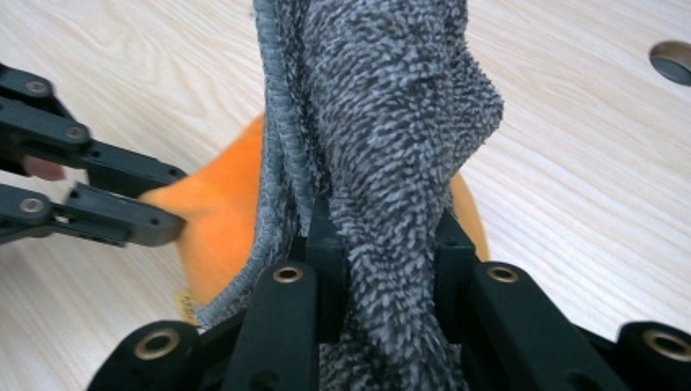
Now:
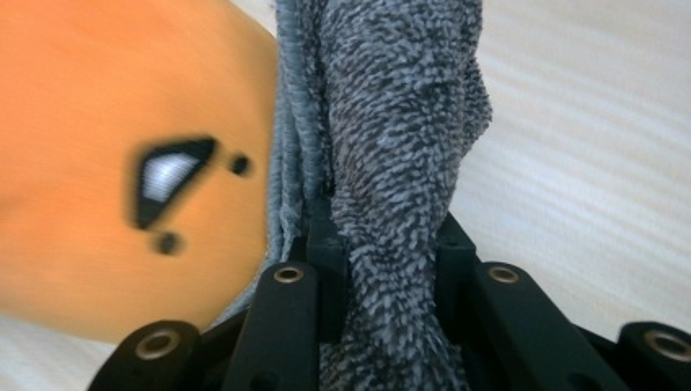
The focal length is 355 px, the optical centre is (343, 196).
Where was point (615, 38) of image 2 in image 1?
[689, 182]
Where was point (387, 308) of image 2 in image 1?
moved
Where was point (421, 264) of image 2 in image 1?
moved
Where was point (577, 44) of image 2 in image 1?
[656, 183]
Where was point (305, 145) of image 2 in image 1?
moved
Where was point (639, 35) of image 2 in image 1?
out of view
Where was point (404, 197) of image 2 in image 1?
moved
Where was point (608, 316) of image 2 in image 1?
out of view
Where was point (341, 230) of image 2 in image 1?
on the gripper
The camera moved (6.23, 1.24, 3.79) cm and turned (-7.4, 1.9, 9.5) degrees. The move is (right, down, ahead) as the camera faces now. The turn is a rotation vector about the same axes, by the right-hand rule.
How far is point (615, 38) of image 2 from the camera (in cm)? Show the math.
Match in image 1: (689, 182)
Lens distortion: small
Corrected for the turn = (689, 182) rotated by (7.4, -1.9, -9.5) degrees = (664, 81)
Disparity in x = 664 - 615 = 49 px
Pixels from centre = 664 - 343 = 321 px
Depth = (focal length * move right - pixels from centre * move ahead) / disparity = (355 * 6.23 - 321 * 3.79) / 49 = (2211.65 - 1216.59) / 49 = 995.06 / 49 = 20.3 cm
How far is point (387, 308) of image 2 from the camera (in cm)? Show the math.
Match in image 1: it moved, so can't triangulate
Depth ~ 7.1 cm
